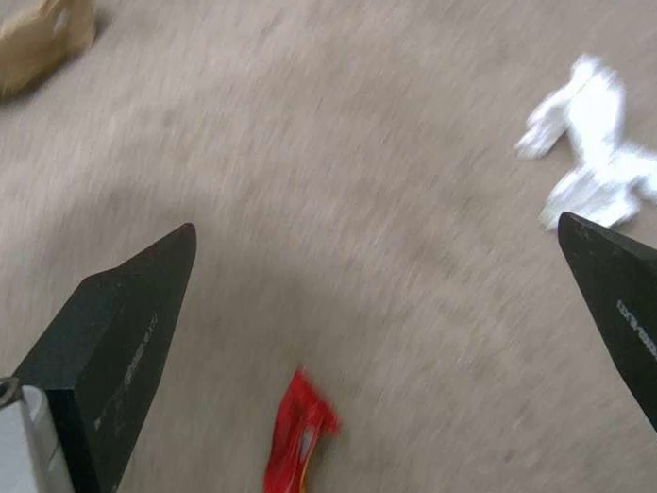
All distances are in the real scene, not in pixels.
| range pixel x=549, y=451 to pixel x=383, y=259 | 164 mm. |
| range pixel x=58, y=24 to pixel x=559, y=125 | 596 mm. |
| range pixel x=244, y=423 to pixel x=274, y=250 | 121 mm. |
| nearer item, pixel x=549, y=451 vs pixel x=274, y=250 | Pixel x=549, y=451. |
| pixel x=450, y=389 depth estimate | 326 mm. |
